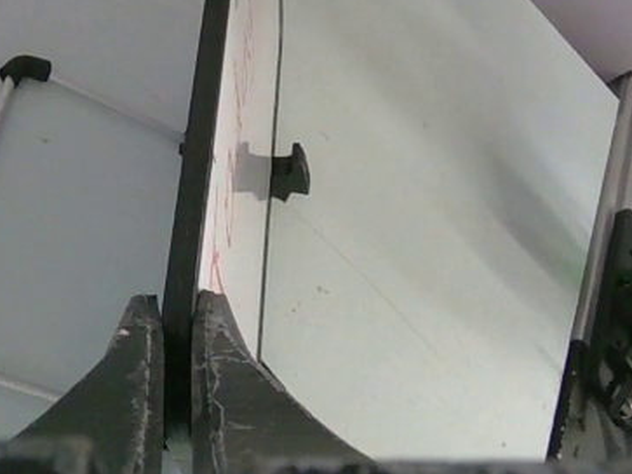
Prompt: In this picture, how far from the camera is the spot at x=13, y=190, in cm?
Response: approx. 31.5 centimeters

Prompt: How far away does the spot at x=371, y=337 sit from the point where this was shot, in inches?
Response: approx. 16.9 inches

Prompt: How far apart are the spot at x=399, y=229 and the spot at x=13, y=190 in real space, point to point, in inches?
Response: approx. 9.8 inches

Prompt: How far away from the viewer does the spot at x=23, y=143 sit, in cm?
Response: approx. 32.7 centimeters

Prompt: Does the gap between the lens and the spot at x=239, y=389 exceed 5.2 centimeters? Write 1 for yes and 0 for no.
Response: 1

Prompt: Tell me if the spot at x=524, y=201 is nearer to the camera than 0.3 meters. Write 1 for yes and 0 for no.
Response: 0

